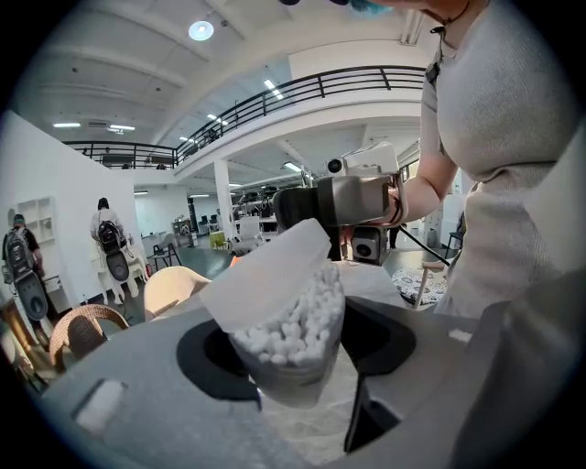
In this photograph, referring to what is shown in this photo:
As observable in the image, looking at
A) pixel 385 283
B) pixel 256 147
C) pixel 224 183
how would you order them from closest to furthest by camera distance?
pixel 385 283
pixel 256 147
pixel 224 183

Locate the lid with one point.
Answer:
(266, 276)

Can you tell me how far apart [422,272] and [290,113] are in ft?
9.844

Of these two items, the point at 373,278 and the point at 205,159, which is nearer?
the point at 373,278

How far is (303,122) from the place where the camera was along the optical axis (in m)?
2.150

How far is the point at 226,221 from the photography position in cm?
320.5

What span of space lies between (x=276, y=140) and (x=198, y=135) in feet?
9.917

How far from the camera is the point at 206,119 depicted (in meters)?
4.741

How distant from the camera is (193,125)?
4.746 m

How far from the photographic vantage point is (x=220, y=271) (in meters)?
2.448

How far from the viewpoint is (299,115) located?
2.135 m

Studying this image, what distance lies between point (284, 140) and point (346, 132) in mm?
1459

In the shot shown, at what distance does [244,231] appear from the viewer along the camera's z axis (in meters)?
2.581

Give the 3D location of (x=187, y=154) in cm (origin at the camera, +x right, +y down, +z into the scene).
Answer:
(-364.4, -253.7, 359.2)

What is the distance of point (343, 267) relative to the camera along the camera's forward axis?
21.89 inches

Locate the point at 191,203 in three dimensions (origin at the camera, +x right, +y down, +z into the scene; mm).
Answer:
(-4710, -1186, 5348)

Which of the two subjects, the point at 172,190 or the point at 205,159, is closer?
the point at 205,159

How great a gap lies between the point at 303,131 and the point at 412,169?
183.96 inches

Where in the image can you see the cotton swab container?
(291, 342)
